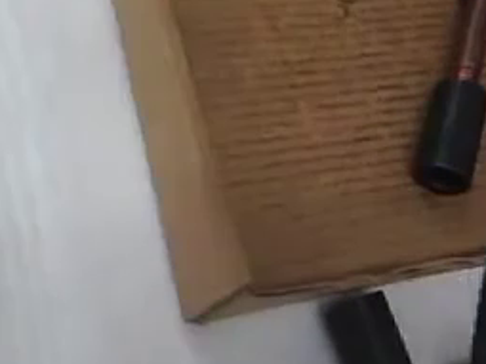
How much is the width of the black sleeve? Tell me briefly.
I'd put it at 1.8cm.
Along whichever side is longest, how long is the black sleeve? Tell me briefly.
Around 3.7cm long.
